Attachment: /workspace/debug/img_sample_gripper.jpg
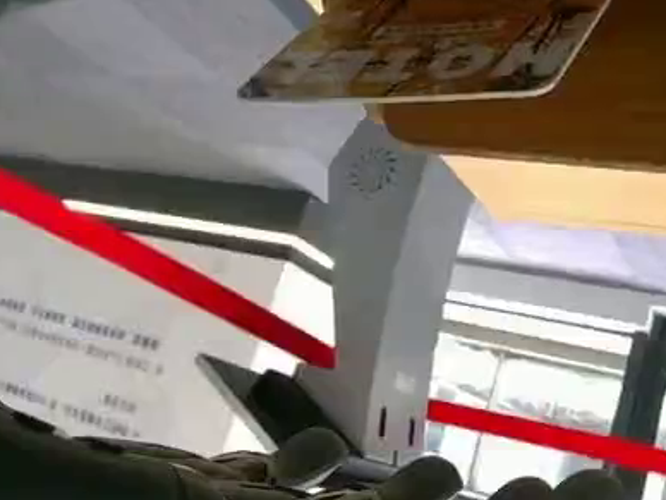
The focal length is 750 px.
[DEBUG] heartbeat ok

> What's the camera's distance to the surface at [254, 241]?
2.95 metres
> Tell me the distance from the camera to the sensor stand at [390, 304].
1.19 metres
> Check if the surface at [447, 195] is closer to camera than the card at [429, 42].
no
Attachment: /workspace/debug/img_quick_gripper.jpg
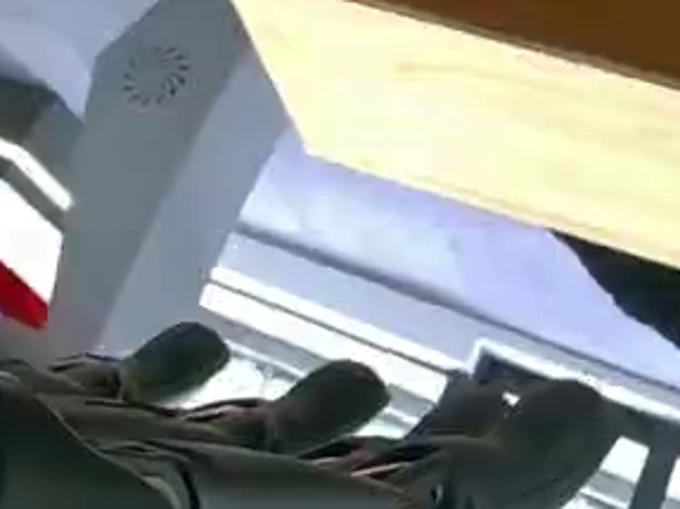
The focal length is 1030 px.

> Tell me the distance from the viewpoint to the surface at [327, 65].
0.54 metres
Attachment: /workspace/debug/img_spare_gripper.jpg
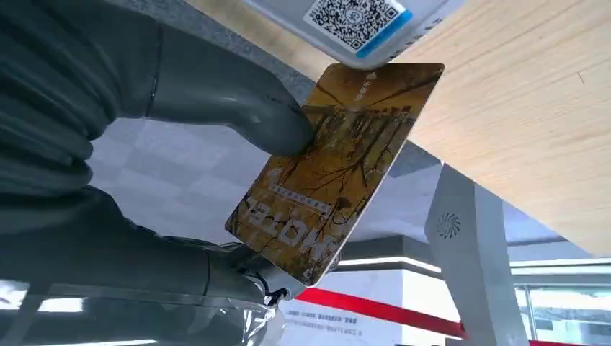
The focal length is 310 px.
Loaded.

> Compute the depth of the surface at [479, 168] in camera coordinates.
0.21 metres
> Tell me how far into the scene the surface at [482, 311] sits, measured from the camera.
0.89 metres
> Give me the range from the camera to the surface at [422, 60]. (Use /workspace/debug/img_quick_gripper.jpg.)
0.49 metres
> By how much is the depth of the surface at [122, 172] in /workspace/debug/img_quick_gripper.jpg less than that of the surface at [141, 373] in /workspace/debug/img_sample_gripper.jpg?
1.97 metres
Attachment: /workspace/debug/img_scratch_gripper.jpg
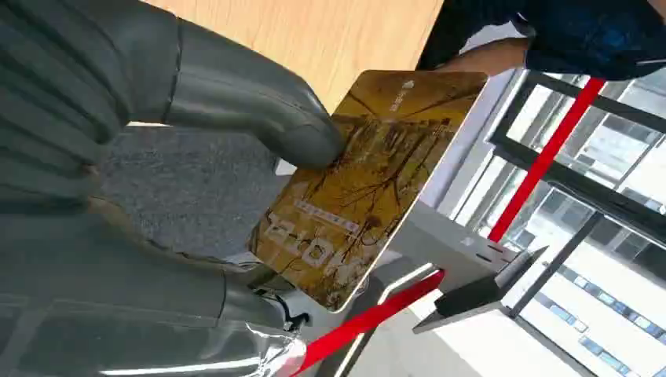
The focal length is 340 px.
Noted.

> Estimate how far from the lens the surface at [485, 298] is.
0.91 metres
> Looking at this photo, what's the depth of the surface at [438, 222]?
1.14 metres
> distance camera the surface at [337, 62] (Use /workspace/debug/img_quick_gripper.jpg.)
0.53 metres
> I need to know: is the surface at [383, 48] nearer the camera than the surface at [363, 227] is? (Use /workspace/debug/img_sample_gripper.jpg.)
yes
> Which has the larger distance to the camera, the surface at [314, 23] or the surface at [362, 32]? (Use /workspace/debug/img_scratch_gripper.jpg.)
the surface at [362, 32]
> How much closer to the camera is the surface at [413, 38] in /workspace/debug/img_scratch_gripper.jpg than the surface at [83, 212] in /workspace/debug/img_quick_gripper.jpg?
0.75 metres
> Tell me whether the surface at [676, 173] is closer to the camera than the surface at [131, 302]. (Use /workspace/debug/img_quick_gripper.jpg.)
yes
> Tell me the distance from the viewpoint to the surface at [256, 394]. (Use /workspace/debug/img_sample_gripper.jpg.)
1.15 metres
